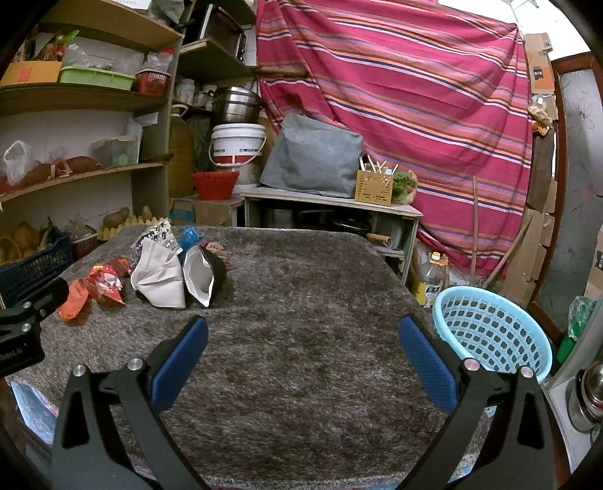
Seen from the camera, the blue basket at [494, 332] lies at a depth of 12.8 inches.
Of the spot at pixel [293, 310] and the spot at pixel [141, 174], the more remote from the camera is the spot at pixel [141, 174].
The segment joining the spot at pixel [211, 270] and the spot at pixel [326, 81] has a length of 49.0 inches.
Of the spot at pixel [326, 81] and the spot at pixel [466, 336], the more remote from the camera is the spot at pixel [326, 81].
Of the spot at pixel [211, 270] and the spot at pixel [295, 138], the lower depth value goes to the spot at pixel [211, 270].
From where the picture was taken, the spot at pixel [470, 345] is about 14.3 inches away.
